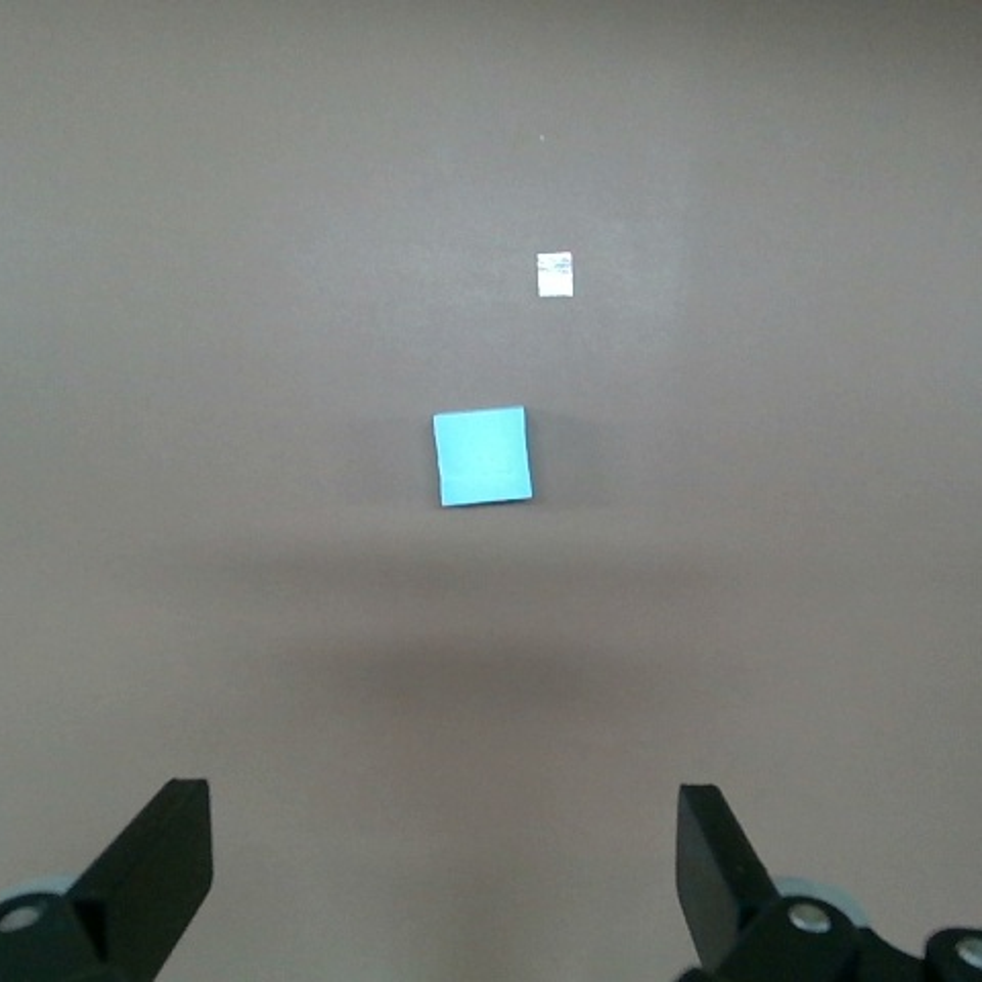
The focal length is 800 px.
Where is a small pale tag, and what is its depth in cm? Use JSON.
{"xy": [553, 275], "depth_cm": 55.5}
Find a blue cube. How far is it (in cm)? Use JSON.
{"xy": [483, 453], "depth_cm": 55.1}
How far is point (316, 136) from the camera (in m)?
0.54
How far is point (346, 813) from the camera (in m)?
0.62
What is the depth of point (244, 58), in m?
0.53
